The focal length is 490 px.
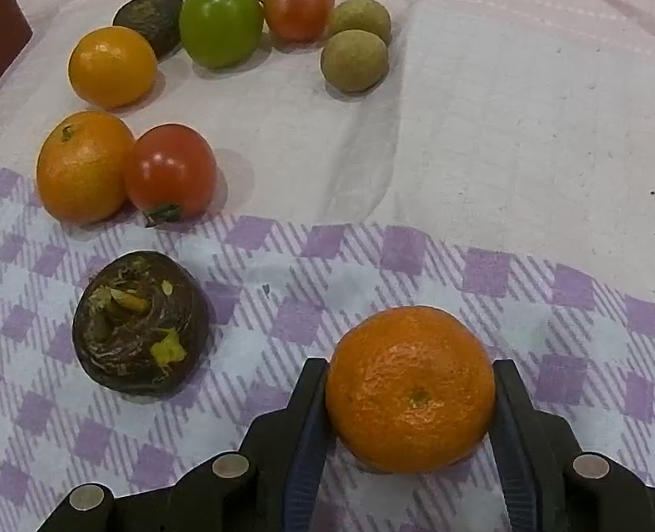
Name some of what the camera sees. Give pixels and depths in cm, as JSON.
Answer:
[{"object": "tangerine", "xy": [411, 387], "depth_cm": 9.7}, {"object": "green tomato", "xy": [220, 23], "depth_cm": 17.2}, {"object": "dark fruit", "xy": [152, 21], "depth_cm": 19.2}, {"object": "red tomato", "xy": [171, 172], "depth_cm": 14.1}, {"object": "orange", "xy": [85, 165], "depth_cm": 14.3}]

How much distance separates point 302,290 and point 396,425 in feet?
0.173

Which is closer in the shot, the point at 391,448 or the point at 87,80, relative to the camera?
the point at 391,448

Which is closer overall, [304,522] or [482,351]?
[304,522]

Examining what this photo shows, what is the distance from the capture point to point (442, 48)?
0.576ft

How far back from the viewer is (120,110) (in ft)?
0.627

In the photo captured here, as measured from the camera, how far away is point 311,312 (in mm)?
133

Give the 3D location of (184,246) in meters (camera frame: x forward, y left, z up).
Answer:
(0.151, 0.046, 0.006)

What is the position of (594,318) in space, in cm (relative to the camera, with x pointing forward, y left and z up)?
(12.2, -7.3, -1.5)

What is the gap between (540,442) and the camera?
0.081 metres

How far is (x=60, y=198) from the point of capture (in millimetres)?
146

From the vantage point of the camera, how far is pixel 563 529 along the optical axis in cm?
6.3

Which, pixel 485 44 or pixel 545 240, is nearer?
pixel 545 240

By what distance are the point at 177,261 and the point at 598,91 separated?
164 mm

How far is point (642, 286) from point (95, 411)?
16.8cm

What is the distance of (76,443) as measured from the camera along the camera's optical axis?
5.07 inches

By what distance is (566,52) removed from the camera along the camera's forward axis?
0.169m

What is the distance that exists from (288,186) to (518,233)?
74 mm
